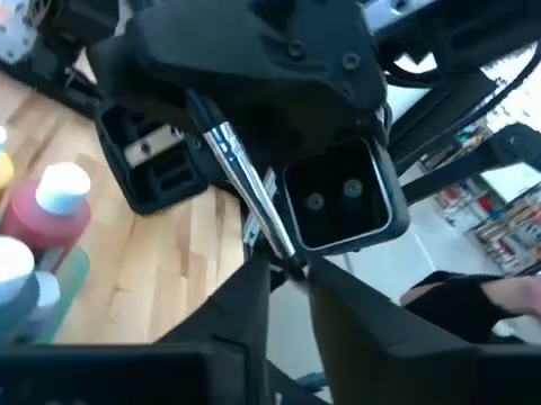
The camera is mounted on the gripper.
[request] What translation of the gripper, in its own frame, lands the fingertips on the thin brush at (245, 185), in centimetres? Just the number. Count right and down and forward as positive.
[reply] [-1.3, -2.5, +0.5]
